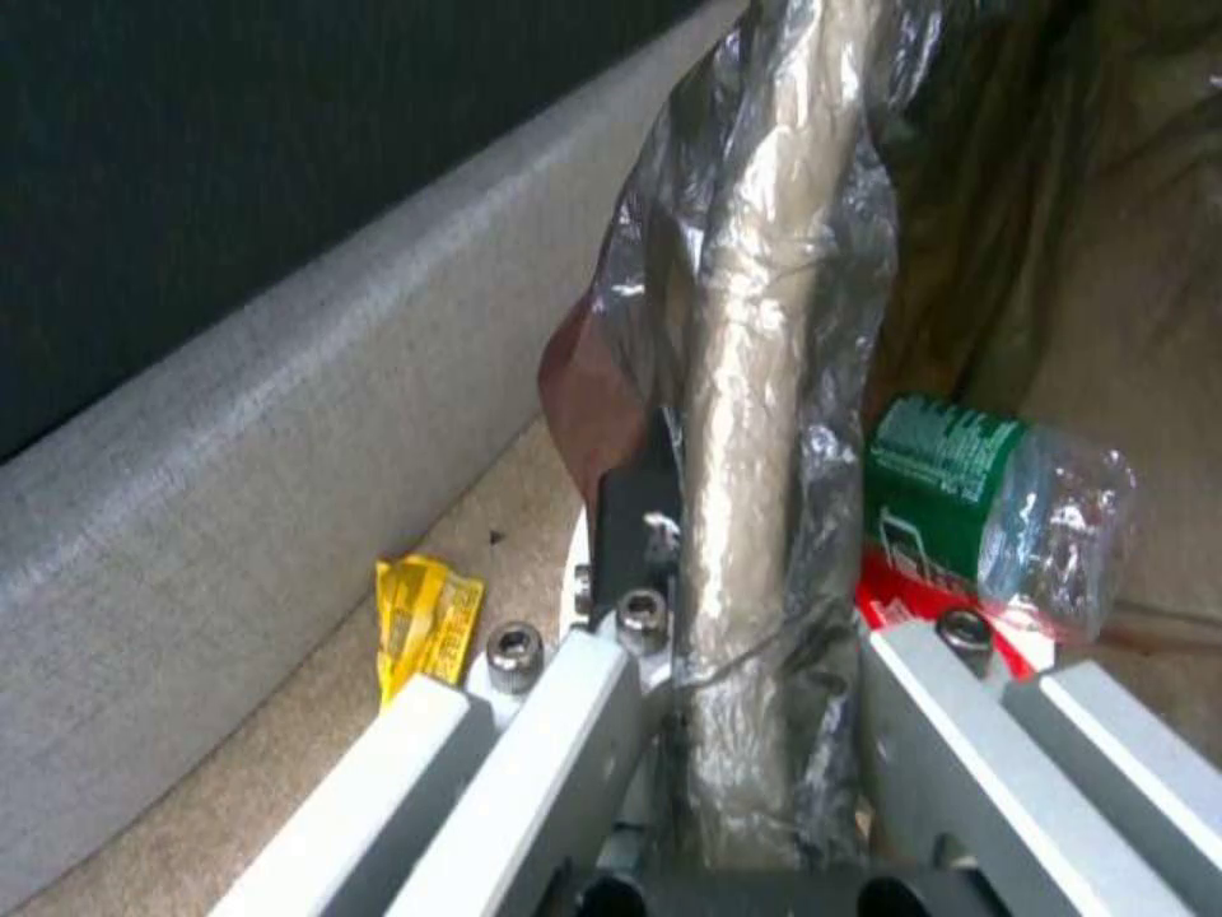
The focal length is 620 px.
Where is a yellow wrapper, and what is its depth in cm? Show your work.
Pixel: (428, 618)
Endpoints: (379, 630), (477, 629)
Apparent size = sqrt((477 - 379)**2 + (630 - 629)**2) = 98 px
Physical size ~ 6.1 cm
Depth = focal length * physical size / apparent size = 620 * 6.1 / 98 = 38.6 cm
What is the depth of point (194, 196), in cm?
22.9
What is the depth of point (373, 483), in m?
0.352
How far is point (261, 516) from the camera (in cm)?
30.3
